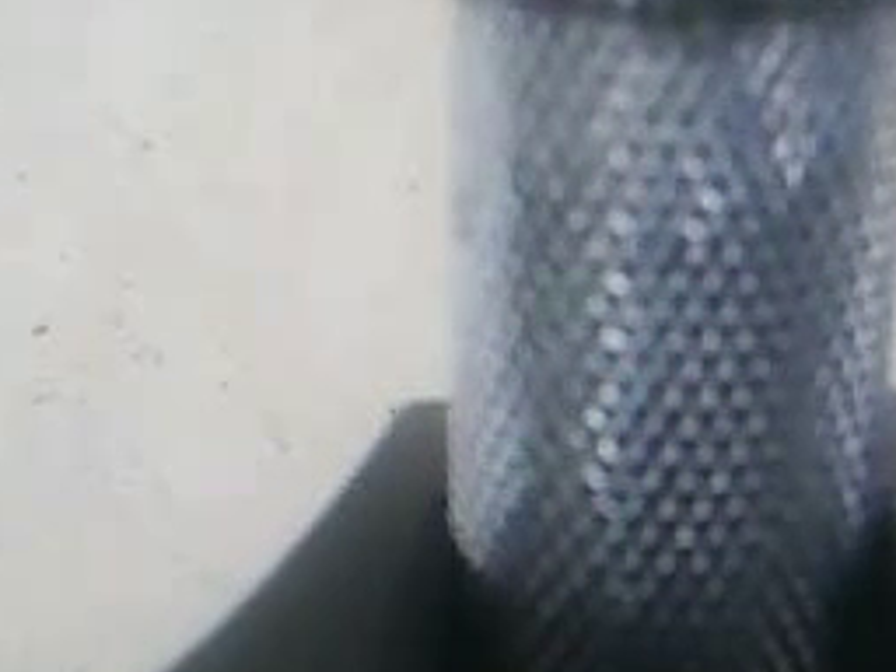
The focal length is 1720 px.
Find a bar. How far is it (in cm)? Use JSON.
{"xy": [677, 341], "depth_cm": 9.1}
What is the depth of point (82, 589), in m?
0.237
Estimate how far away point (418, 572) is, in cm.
9.8
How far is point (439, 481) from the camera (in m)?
0.108
